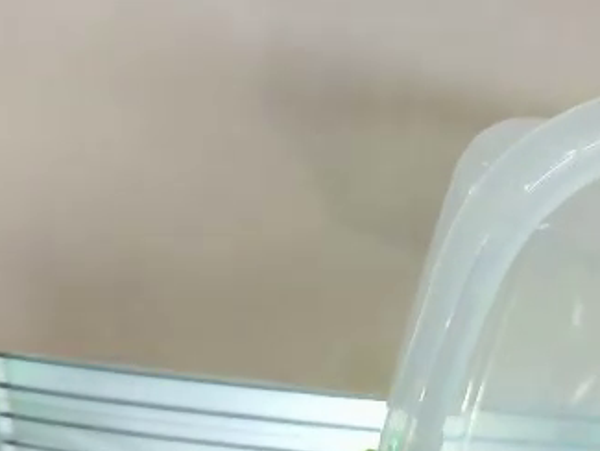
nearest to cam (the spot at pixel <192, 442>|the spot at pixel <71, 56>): The spot at pixel <71, 56>.
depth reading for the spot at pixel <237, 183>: 13.4 inches.
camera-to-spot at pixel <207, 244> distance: 13.7 inches.
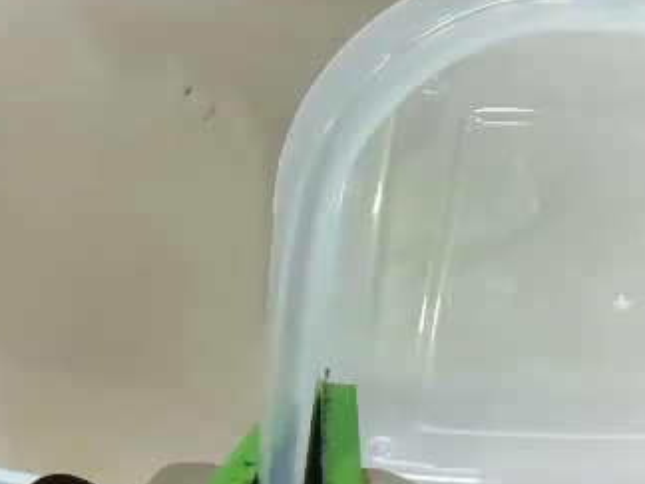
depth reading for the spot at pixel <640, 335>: 8.7 inches.
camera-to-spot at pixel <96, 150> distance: 7.7 inches.
